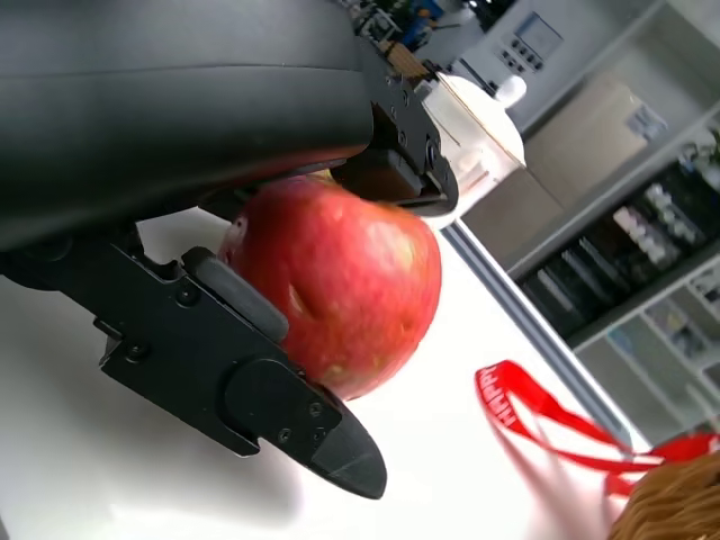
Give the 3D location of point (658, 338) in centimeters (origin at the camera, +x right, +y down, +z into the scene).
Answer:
(217.0, 50.5, 328.3)

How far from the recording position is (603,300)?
11.390 ft

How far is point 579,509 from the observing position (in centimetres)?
28.5

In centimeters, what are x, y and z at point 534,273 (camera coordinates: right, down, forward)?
(137.2, 3.1, 362.7)

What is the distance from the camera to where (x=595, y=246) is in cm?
342.7

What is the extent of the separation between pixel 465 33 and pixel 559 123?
39.66 inches

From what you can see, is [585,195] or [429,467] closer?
[429,467]

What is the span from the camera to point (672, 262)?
3.246 meters

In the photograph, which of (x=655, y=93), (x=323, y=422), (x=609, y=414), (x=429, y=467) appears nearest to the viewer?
(x=323, y=422)

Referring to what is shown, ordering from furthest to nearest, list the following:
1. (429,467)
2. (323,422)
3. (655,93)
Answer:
(655,93) > (429,467) > (323,422)

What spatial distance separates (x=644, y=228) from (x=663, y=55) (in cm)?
120.6

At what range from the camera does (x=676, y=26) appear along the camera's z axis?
293.8 centimetres

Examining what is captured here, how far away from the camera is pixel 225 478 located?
128mm

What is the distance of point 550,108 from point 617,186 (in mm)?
767

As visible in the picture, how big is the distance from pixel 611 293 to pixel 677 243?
0.567 m

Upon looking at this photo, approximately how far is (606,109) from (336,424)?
377.7cm

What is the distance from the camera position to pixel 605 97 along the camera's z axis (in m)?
3.219

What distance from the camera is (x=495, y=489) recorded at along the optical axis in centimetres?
23.0

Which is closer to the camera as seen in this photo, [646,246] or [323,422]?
[323,422]

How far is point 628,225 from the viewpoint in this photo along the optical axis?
3.320 meters

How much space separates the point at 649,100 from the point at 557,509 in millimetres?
3695

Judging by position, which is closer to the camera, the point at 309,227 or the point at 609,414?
the point at 309,227

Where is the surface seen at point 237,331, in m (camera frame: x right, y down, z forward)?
(-0.028, 0.013, 0.097)
